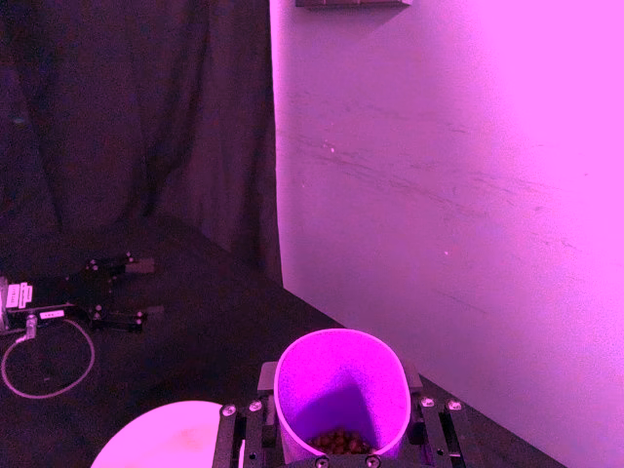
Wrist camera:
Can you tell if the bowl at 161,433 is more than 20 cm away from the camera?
Yes.
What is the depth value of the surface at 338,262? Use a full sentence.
The camera sees the surface at 338,262 at a depth of 97.4 cm.
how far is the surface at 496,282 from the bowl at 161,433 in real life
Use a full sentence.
Measured point to point, the bowl at 161,433 and the surface at 496,282 are 60.1 cm apart.
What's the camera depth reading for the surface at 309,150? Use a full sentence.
Judging by eye, the surface at 309,150 is 94.1 cm from the camera.
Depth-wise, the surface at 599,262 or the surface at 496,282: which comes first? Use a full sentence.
Comparing the surface at 599,262 and the surface at 496,282, the smaller distance from the camera belongs to the surface at 599,262.
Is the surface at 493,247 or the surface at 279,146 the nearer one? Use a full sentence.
Of the two, the surface at 493,247 and the surface at 279,146, the one nearest the camera is the surface at 493,247.
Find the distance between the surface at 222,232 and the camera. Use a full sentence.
The z-distance from the camera to the surface at 222,232 is 101.6 cm.
